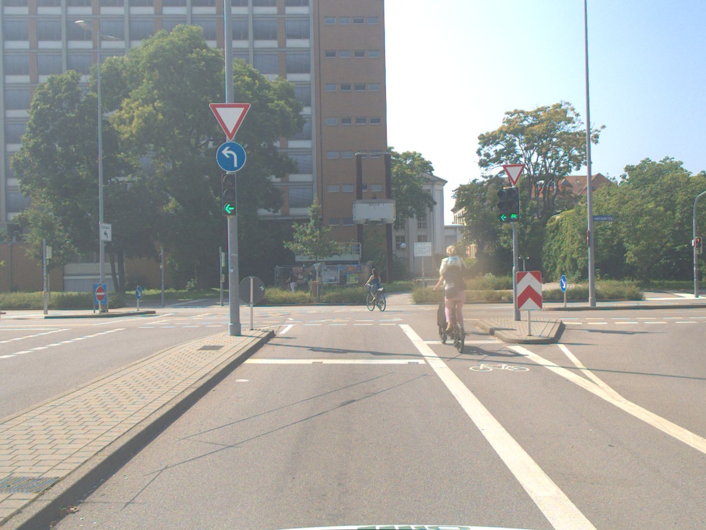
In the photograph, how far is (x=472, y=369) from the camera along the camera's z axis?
1035cm

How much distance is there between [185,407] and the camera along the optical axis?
7.51 meters

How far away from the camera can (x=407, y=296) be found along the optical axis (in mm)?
45952

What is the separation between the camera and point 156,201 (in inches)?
2011

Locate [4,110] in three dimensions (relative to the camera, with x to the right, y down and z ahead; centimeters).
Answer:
(-3831, -1618, 7961)

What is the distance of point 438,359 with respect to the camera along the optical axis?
457 inches

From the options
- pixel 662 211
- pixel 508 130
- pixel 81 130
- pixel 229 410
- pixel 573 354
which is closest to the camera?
pixel 229 410

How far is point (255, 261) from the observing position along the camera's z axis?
59.9 meters

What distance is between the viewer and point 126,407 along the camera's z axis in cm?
718

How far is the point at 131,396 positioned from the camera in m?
7.76

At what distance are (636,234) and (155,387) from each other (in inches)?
1582

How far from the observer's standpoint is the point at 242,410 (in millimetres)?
7503

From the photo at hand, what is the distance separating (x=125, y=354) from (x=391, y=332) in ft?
20.0

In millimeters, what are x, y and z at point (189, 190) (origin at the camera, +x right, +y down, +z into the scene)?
(-11715, -5124, 51638)

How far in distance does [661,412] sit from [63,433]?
5.87m

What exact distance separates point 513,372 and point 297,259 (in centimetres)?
4341

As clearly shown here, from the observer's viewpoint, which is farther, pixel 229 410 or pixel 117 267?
pixel 117 267

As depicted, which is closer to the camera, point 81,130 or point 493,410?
point 493,410

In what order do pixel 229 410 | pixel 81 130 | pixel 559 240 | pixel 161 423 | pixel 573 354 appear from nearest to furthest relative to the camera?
pixel 161 423
pixel 229 410
pixel 573 354
pixel 81 130
pixel 559 240

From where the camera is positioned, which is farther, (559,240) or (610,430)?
(559,240)

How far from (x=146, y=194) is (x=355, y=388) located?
44362 mm

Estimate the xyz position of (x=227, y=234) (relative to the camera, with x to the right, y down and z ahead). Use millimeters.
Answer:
(-9364, -2154, 53327)

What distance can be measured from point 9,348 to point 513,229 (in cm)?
2949
